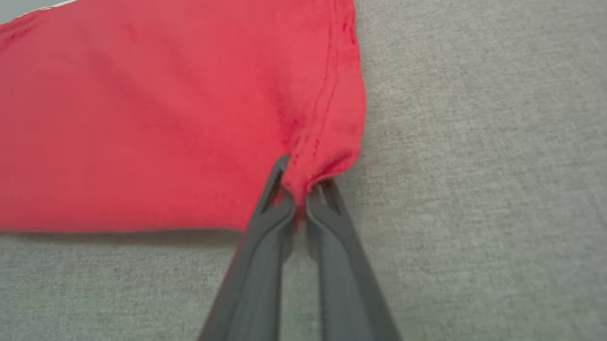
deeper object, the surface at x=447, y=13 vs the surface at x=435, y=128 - the surface at x=447, y=13
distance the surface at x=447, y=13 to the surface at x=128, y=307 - 22.0 cm
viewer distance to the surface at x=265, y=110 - 16.0 cm
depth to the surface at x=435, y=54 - 16.3 cm
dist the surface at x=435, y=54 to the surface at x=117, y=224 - 18.0 cm
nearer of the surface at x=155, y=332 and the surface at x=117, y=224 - the surface at x=155, y=332
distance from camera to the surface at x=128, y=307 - 13.6 cm
